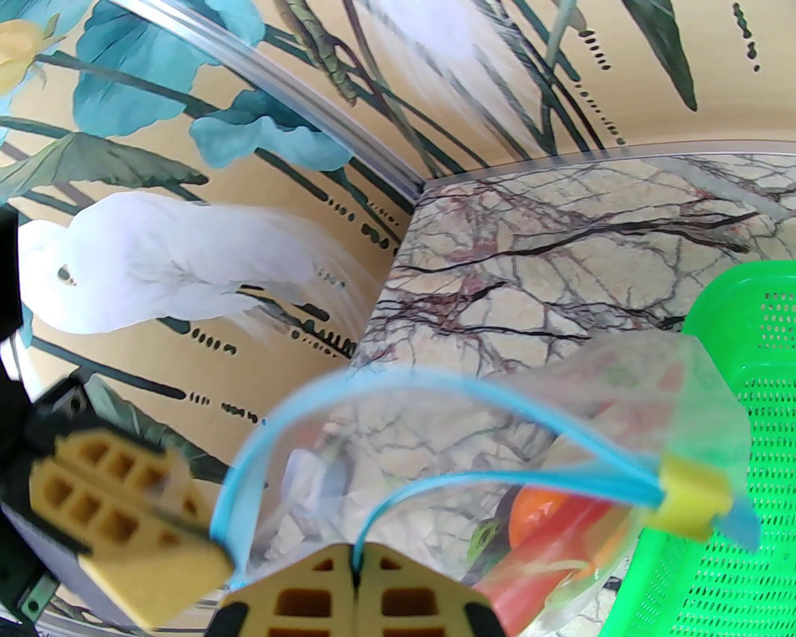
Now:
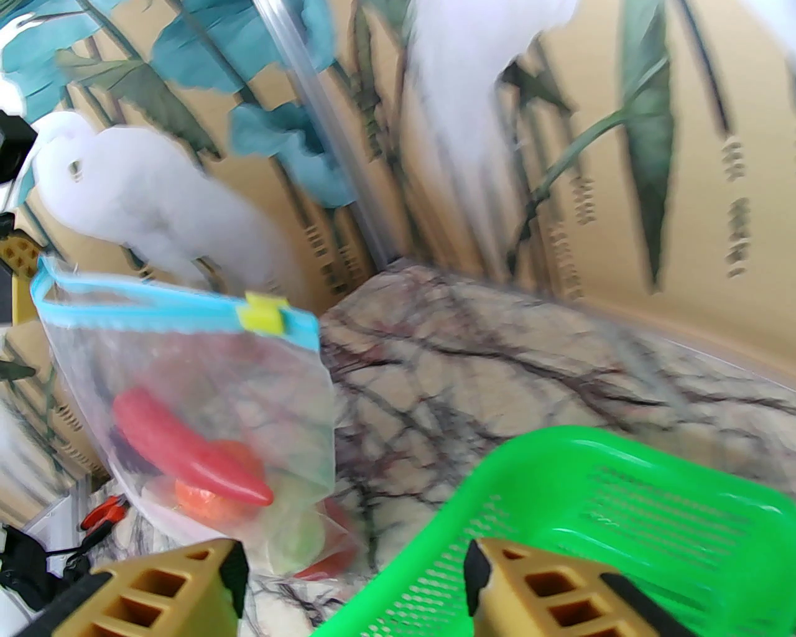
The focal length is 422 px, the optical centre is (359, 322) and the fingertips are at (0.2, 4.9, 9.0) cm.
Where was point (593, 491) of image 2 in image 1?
[762, 319]
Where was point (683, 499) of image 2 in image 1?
out of view
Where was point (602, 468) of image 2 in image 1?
[764, 296]
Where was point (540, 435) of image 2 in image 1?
[713, 289]
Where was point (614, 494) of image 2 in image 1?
[777, 314]
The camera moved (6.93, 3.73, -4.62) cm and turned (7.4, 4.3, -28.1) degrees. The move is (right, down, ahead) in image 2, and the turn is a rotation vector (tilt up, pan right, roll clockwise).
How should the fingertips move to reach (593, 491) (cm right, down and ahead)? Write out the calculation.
Match in image 1: (762, 319)
Lens distortion: too large to triangulate
Estimated depth ≈ 23.6 cm
Right of the camera ≈ 16.2 cm
Down from the camera ≈ 11.6 cm
Offset = (right, down, depth) − fingertips = (16.2, 11.6, 23.6) − (0.2, 4.9, 9.0) = (16.0, 6.7, 14.6) cm
Would closing now pinch that exact spot? no
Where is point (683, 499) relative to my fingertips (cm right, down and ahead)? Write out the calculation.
Match in image 1: out of view, so can't triangulate
Estimated depth ≈ 17.4 cm
Right of the camera ≈ 19.9 cm
Down from the camera ≈ 10.9 cm
Offset = (right, down, depth) − fingertips = (19.9, 10.9, 17.4) − (0.2, 4.9, 9.0) = (19.7, 6.0, 8.4) cm
Would closing now pinch that exact spot? no
